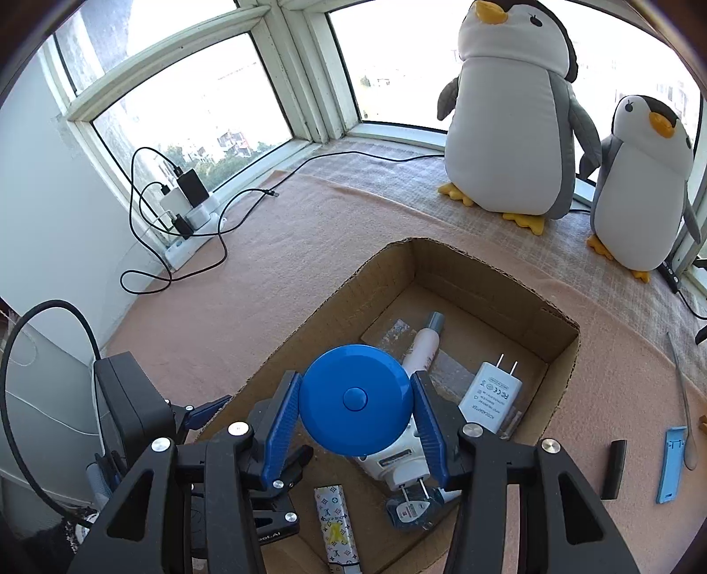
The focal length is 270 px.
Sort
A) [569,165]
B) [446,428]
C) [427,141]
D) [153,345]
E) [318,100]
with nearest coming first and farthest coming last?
1. [446,428]
2. [569,165]
3. [153,345]
4. [427,141]
5. [318,100]

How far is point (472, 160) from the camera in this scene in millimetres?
271

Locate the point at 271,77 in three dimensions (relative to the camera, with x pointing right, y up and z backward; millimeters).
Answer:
(-179, 493, -414)

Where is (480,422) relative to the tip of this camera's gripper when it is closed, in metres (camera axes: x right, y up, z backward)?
(0.084, -0.042, -0.029)

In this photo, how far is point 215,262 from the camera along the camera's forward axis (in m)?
0.386

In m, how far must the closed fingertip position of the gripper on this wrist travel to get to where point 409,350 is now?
0.090

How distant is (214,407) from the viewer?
0.710 feet

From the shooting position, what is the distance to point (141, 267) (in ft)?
1.242

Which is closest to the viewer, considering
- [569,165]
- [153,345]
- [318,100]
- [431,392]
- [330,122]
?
[431,392]

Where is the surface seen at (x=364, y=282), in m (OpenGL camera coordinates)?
(0.008, 0.019, -0.223)

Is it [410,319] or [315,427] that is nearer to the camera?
[315,427]

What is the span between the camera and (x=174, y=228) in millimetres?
413

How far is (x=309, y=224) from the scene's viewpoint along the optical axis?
1.225 ft

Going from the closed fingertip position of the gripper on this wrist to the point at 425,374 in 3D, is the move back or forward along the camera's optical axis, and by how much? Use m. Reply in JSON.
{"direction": "back", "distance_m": 0.018}

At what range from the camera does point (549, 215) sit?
0.257 meters

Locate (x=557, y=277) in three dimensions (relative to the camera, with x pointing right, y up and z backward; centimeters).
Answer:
(21.9, 3.2, -23.4)

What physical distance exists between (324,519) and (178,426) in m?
0.139

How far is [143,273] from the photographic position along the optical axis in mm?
375

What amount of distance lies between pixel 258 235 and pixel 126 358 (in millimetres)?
312

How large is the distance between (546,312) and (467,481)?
0.491 feet

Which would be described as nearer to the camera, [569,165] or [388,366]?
[388,366]

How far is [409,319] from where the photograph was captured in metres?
0.245

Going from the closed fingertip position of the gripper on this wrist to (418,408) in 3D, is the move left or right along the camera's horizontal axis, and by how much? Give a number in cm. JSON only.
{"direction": "right", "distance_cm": 2.4}

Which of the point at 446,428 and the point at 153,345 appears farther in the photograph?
the point at 153,345

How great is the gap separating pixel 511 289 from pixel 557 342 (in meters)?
0.056

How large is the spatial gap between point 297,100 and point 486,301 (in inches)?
22.19

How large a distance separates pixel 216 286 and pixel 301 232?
14.5cm
